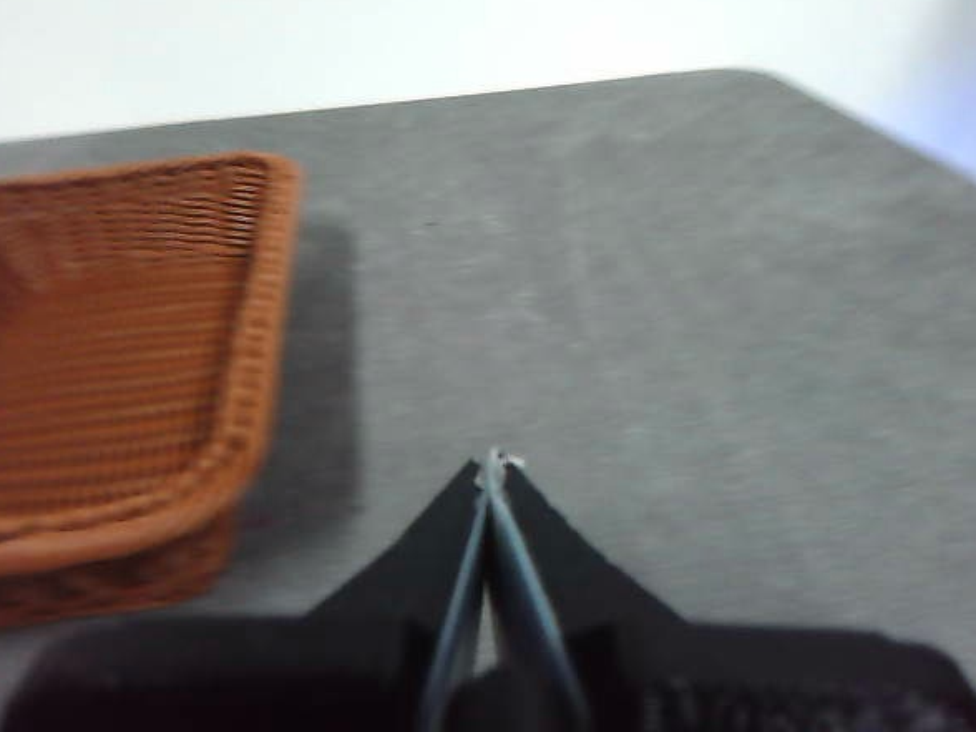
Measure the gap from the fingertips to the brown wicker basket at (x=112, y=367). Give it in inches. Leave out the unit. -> 11
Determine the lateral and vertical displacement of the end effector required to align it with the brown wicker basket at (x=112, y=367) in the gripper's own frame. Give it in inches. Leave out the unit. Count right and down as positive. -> [-7, 3]
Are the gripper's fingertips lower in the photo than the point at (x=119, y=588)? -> no
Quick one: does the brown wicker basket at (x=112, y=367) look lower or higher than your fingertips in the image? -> higher
